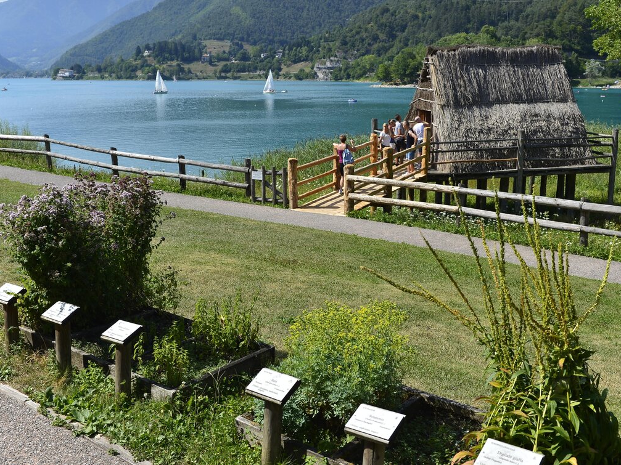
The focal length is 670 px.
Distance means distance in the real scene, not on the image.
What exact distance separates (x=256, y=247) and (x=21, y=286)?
5.58m

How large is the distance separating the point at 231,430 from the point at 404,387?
4.84ft

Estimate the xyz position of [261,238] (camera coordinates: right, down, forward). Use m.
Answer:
(-0.95, 0.11, 13.06)

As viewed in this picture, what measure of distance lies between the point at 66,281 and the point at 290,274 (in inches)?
166

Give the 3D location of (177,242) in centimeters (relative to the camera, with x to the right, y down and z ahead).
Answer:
(-244, 19, 1235)

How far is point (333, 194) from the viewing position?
1888 centimetres

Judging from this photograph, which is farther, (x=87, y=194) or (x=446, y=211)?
(x=446, y=211)

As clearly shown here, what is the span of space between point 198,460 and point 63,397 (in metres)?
1.65

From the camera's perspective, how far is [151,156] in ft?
68.9

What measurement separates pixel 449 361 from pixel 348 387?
97.1 inches

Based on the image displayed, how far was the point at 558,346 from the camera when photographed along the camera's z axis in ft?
12.3

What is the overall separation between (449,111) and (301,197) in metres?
5.50

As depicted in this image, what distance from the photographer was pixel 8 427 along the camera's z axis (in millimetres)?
5502

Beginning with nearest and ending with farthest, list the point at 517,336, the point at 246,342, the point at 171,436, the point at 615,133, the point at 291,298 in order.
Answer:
the point at 517,336 < the point at 171,436 < the point at 246,342 < the point at 291,298 < the point at 615,133

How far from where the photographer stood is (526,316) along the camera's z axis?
12.1 feet

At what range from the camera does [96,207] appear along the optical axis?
7102mm

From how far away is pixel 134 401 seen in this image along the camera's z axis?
5.78 meters

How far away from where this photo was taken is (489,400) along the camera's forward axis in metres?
3.99

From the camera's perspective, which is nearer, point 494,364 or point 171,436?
point 494,364

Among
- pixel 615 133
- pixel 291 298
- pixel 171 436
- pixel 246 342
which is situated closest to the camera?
pixel 171 436

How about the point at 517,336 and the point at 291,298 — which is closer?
the point at 517,336

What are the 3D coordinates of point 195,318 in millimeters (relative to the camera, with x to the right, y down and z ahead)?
(-1157, 867, 6747)

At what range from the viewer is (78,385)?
6.08 meters
